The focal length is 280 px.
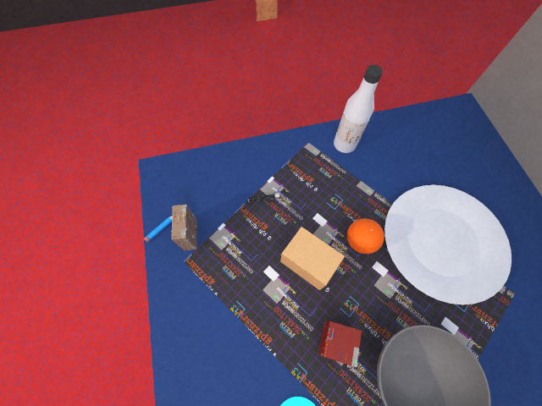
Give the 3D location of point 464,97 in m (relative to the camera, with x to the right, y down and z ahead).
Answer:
(0.547, -0.298, 0.800)

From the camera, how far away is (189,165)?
28.16 inches

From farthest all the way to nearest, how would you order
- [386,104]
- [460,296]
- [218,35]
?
1. [218,35]
2. [386,104]
3. [460,296]

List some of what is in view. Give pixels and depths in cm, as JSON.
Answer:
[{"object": "box", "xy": [311, 258], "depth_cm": 53.7}, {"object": "bowl", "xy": [430, 370], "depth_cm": 53.2}]

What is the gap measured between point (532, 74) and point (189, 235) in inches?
33.09

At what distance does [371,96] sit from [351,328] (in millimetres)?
450

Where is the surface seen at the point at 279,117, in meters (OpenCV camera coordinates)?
(0.053, -0.568, 1.870)

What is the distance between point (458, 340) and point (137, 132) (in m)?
1.915

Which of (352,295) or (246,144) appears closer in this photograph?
(352,295)

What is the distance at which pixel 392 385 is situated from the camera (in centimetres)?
52.0

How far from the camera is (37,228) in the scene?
1.569 m

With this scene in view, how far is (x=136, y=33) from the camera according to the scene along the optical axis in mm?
2194

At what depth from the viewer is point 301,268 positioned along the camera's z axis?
1.771 ft

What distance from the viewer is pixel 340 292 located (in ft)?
1.941

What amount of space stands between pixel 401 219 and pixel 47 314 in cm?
167.0

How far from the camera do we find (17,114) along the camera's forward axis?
6.180 feet

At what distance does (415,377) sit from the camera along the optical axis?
527 millimetres

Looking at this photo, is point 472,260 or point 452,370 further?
point 472,260
